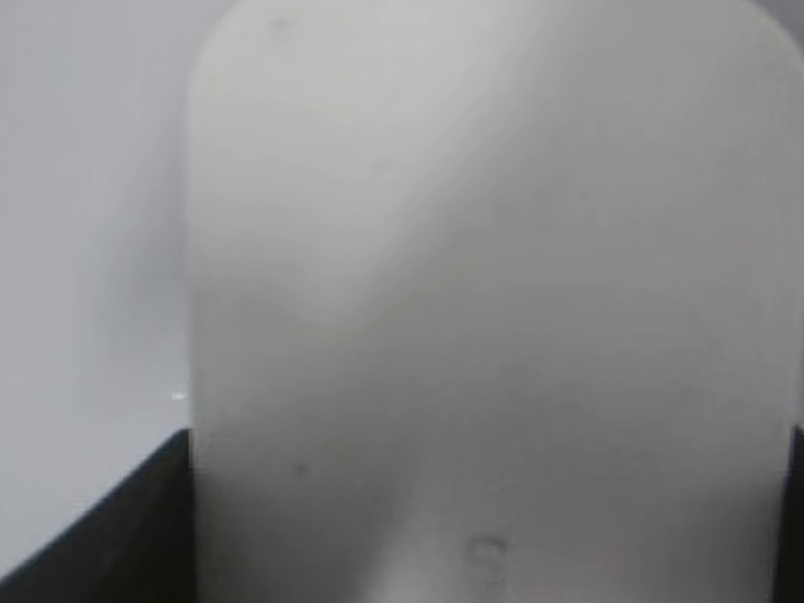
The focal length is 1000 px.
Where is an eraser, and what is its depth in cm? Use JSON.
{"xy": [497, 337], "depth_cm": 9.8}
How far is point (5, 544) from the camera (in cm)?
16.6
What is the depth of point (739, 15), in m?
0.095
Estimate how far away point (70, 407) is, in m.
0.160
